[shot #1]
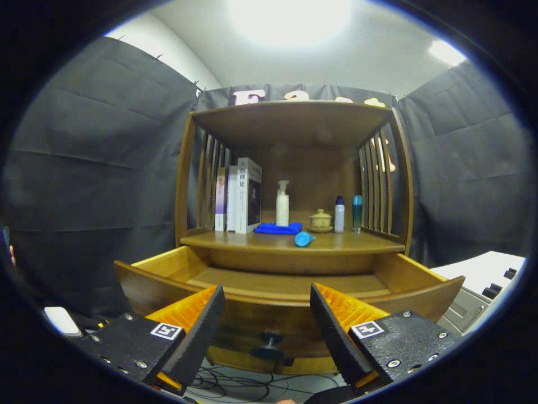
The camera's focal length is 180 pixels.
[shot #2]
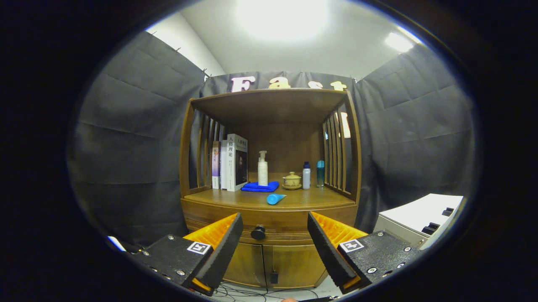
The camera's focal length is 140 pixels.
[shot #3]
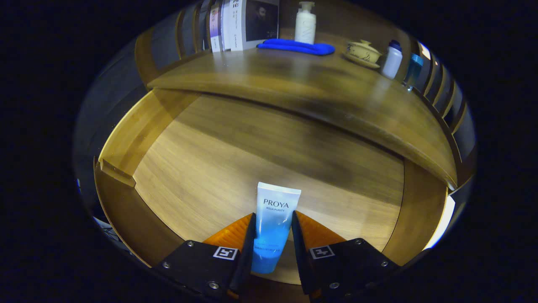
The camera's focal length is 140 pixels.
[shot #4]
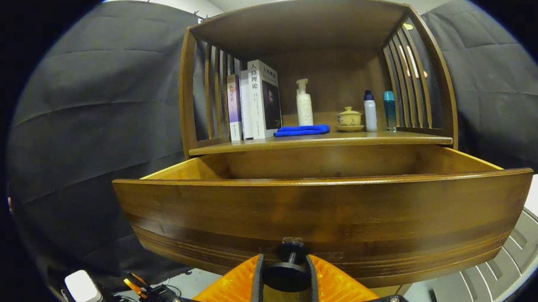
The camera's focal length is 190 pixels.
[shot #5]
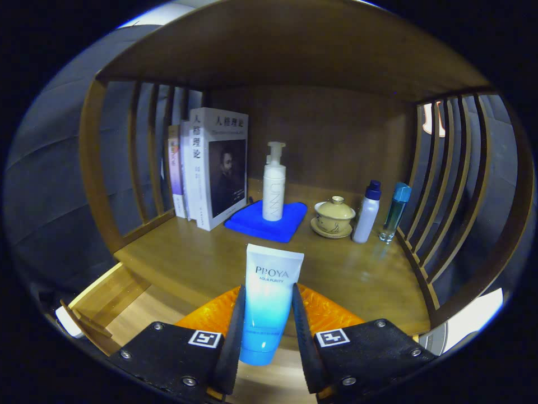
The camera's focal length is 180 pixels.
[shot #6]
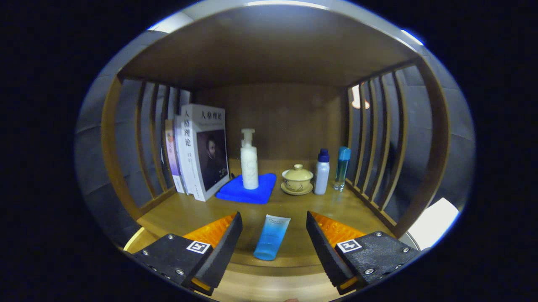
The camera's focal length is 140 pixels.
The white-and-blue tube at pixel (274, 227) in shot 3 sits 12 centimetres from the camera.
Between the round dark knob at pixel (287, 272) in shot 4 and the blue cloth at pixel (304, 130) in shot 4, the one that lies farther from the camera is the blue cloth.
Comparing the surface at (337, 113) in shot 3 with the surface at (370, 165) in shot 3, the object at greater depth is the surface at (370, 165) in shot 3.
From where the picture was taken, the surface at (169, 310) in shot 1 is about 9 centimetres away.
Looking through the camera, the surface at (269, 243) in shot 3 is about 11 centimetres away.
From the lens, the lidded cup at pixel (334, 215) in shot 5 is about 32 centimetres away.
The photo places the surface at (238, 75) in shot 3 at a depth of 11 centimetres.
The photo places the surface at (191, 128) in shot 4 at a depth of 42 centimetres.
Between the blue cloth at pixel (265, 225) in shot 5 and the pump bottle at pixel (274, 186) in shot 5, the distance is 9 centimetres.
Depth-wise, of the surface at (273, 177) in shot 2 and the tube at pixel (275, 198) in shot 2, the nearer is the tube at pixel (275, 198) in shot 2.
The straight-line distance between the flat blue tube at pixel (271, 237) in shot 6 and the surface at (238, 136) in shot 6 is 35 centimetres.
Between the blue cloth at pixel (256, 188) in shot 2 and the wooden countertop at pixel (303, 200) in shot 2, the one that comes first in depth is the wooden countertop.
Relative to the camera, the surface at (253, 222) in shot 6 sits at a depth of 24 centimetres.
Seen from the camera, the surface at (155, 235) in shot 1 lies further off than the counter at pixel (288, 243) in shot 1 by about 49 centimetres.
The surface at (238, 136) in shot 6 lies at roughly 43 centimetres from the camera.
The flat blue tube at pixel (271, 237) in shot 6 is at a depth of 17 centimetres.
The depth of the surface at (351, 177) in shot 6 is 38 centimetres.
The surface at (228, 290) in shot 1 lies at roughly 35 centimetres from the camera.
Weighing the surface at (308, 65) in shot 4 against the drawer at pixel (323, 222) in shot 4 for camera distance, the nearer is the drawer at pixel (323, 222) in shot 4.
